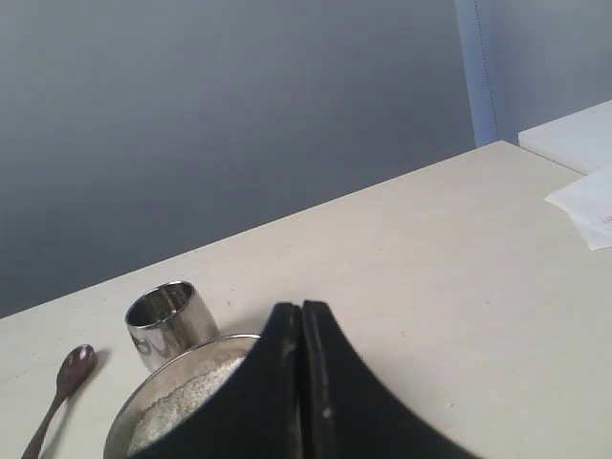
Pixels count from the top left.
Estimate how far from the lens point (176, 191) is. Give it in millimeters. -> Approximately 905 mm.
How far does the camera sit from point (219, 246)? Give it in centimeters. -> Approximately 69.6 cm.
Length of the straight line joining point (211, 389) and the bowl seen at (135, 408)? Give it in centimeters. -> Approximately 5.8 cm.
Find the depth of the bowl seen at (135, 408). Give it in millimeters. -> Approximately 361 mm.
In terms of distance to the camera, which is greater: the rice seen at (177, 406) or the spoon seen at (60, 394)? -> The spoon.
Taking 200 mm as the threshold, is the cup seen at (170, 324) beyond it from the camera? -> Yes.
